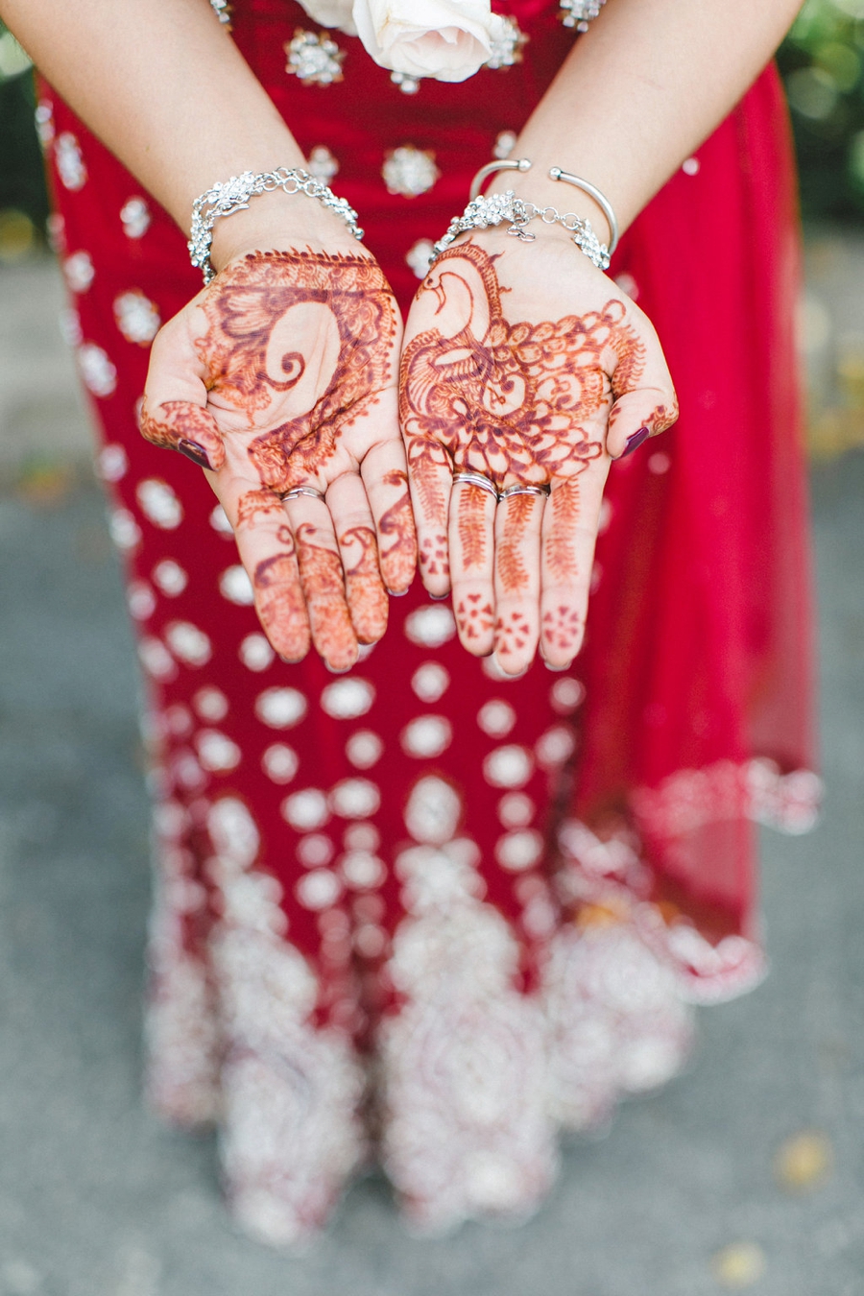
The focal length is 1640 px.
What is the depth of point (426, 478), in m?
0.64
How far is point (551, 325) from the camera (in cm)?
65.0
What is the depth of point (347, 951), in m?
0.86
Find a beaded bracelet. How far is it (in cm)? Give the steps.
Pixel: (529, 211)
Opposite edges: (453, 217), (616, 225)
Size in pixels = sqrt((616 - 453)**2 + (225 - 217)**2) = 163 px
True size ~ 6.5 cm
Depth = focal length * true size / size in pixels = 1640 * 6.5 / 163 = 65.4 cm
